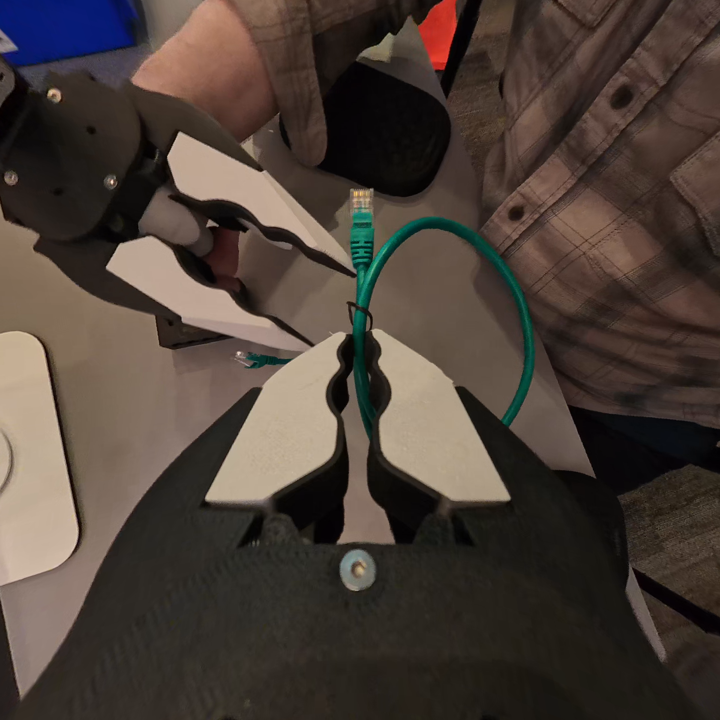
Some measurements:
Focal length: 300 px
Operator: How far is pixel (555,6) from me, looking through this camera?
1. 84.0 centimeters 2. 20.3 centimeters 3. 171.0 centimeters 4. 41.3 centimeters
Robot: 2
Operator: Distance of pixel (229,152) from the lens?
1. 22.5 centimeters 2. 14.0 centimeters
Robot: 2
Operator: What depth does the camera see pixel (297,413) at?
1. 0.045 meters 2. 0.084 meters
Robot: 2
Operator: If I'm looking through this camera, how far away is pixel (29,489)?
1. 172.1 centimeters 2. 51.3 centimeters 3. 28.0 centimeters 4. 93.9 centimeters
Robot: 3
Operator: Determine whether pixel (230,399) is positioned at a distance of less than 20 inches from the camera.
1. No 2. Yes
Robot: 2
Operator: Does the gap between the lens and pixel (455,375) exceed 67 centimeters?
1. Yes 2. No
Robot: 2
